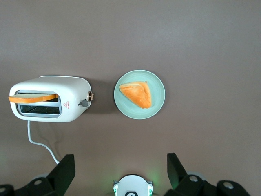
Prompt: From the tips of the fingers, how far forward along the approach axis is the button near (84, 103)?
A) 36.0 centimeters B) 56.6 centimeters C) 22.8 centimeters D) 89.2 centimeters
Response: A

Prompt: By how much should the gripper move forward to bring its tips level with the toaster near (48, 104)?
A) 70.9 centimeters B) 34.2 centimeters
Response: B

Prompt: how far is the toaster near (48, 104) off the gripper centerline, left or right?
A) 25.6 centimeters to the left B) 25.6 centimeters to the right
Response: A

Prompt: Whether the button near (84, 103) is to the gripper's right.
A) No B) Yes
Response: A

